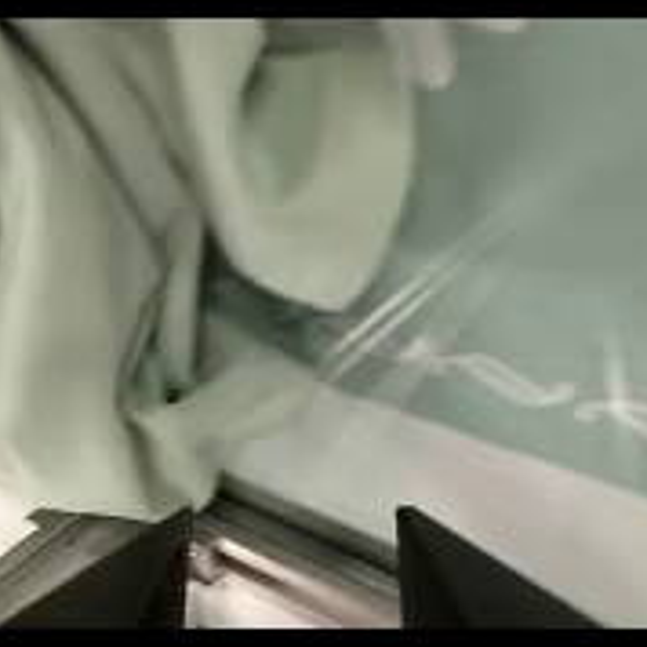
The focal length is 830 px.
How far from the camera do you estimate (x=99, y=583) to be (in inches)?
5.63

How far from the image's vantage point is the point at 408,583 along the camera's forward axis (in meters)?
0.18

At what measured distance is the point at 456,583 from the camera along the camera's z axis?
0.494 feet

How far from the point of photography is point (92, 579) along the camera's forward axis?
14.5cm

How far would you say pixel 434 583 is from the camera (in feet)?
0.53

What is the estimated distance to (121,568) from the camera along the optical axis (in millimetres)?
150
